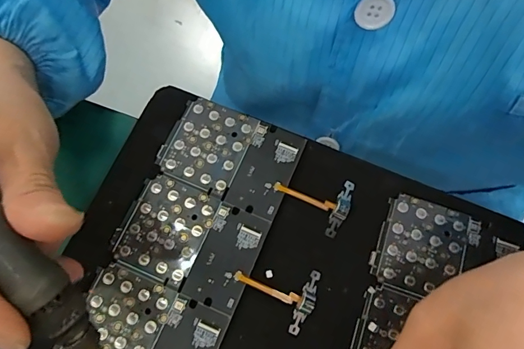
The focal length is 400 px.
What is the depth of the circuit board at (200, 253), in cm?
23.2
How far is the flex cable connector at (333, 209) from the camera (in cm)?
24.3
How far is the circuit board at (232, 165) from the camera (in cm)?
24.8
